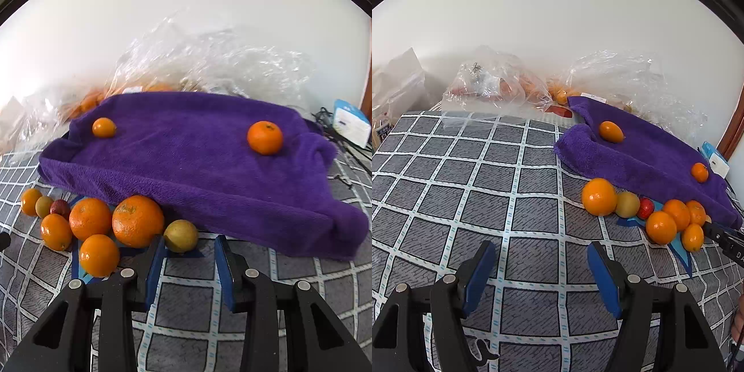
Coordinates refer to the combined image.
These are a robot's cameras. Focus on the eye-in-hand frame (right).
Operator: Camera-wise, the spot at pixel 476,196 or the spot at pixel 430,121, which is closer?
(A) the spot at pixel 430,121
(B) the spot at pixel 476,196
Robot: (B) the spot at pixel 476,196
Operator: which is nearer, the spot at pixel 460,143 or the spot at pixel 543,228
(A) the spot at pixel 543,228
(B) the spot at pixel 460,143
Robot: (A) the spot at pixel 543,228
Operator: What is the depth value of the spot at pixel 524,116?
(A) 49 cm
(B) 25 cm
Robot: (B) 25 cm
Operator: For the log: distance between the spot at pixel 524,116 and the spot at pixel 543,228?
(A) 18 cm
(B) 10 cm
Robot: (A) 18 cm
